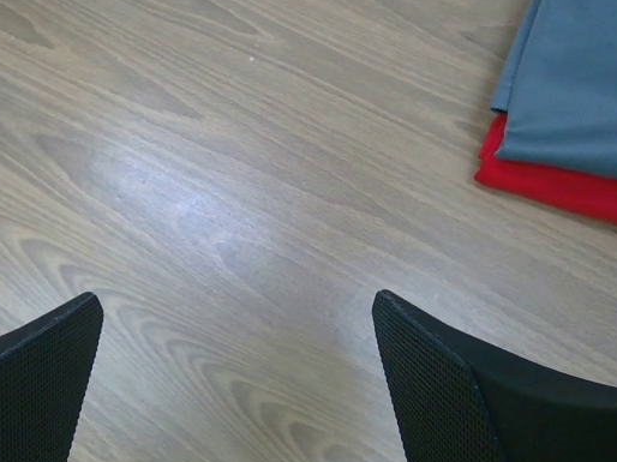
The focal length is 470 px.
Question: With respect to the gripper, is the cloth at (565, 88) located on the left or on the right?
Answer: Right.

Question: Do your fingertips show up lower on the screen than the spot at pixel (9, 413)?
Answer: No.

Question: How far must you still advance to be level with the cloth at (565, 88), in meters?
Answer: 0.132 meters.

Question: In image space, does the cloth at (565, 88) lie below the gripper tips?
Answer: No.

